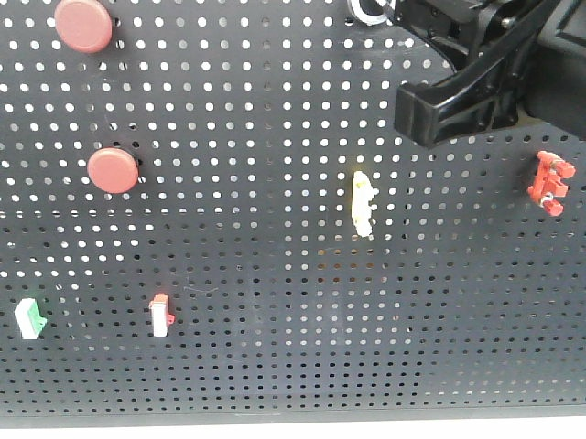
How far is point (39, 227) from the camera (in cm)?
40.8
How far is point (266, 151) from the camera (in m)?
0.386
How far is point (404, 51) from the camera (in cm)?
35.5
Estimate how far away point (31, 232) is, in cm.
41.0
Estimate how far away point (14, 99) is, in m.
0.358
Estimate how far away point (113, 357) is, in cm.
48.1
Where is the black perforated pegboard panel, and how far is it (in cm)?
(211, 209), 40.7 cm
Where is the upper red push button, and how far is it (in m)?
(84, 26), 0.316 m
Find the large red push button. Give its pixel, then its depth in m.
(113, 170), 0.364 m
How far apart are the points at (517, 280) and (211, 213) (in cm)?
31.1
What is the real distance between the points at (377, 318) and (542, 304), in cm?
16.9
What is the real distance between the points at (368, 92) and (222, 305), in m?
0.249
